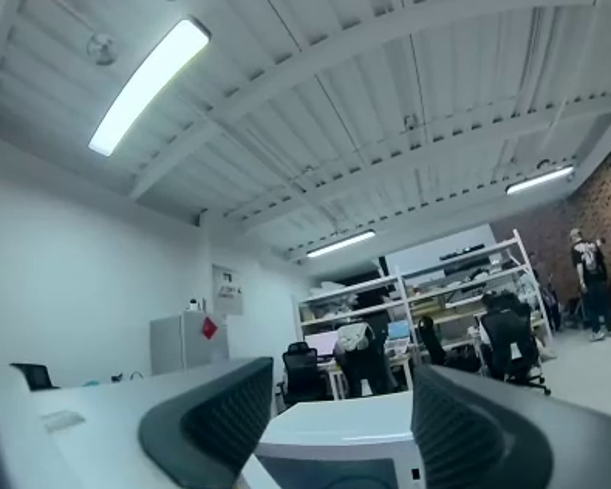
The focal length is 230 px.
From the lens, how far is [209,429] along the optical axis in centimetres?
6.0

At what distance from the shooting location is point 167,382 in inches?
2.54

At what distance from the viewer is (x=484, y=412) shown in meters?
0.04

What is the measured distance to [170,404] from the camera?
0.05 meters
